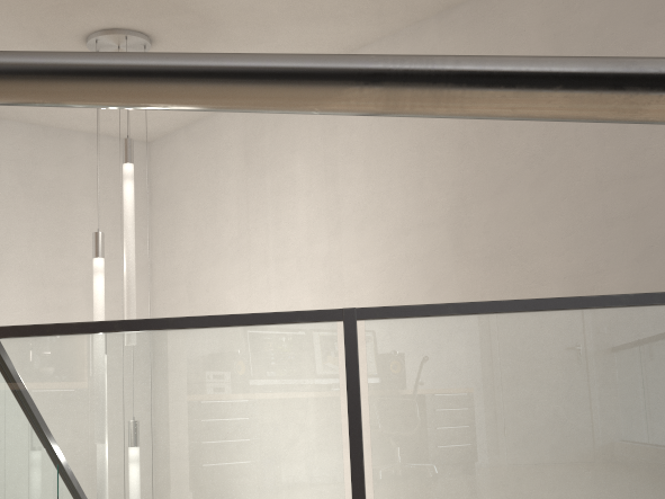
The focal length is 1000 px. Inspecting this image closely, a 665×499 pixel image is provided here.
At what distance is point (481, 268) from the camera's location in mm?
5096

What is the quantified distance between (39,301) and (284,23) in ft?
9.08

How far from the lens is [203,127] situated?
7110mm

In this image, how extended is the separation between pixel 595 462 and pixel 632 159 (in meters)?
1.39

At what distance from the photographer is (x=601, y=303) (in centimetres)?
398

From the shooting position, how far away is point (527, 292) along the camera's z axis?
4.87 meters

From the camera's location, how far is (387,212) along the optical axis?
5.64 metres

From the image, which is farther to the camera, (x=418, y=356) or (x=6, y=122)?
(x=6, y=122)

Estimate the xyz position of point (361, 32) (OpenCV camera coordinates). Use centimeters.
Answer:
(16, -123, 565)

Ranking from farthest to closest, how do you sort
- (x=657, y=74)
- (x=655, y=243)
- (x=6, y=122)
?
(x=6, y=122)
(x=655, y=243)
(x=657, y=74)

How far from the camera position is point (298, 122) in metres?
6.29

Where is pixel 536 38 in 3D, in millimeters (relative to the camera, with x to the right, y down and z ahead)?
(998, -1033, 4940)

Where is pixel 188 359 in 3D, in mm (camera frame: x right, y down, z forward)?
(-590, 451, 4066)

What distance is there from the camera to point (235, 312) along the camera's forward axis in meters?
6.65

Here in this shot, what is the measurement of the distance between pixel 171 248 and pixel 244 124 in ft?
3.87

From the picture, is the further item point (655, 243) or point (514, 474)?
point (655, 243)

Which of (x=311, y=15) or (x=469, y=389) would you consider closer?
(x=469, y=389)

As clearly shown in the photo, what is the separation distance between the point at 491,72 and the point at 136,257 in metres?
7.36

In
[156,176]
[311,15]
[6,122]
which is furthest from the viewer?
[156,176]

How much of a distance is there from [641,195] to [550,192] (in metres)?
0.49

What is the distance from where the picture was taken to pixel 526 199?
4.92 m

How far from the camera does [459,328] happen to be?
402cm

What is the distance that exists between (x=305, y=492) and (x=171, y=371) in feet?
2.39
